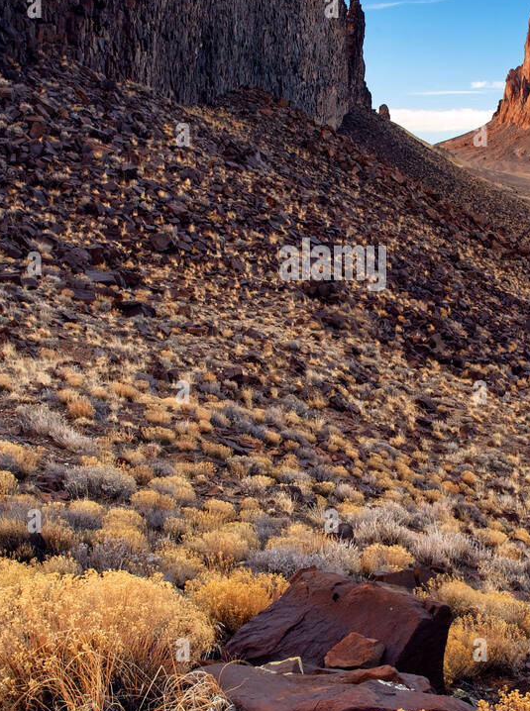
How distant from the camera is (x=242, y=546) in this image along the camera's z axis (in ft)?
25.8

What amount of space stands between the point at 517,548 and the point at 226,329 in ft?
28.7

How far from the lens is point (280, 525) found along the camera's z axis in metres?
9.43

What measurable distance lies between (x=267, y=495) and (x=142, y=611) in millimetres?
6177

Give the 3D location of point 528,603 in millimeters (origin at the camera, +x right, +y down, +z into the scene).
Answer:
(2688, 2520, 8117)

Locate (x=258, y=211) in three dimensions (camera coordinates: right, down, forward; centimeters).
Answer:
(-20, -457, 2522)

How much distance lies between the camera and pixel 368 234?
28.8 m

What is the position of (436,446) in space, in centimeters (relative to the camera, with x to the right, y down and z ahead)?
(336, 176, 1558)

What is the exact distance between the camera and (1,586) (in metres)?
5.25

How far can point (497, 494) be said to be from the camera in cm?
1368

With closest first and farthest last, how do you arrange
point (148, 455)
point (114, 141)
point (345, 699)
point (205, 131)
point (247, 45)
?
point (345, 699) → point (148, 455) → point (114, 141) → point (205, 131) → point (247, 45)

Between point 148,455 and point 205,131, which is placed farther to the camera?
point 205,131

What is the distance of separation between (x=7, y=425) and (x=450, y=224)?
28.7 m

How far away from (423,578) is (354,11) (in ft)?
239

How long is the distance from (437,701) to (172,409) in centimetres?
917

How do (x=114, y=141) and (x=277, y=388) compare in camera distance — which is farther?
(x=114, y=141)

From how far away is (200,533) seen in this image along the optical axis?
835cm

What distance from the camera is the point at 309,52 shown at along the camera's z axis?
47.8 meters

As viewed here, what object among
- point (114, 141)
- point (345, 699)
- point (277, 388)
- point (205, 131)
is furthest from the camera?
point (205, 131)

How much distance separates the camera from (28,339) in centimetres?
1397

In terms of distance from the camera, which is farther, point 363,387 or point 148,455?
point 363,387

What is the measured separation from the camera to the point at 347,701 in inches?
154

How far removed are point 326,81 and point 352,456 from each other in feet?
143
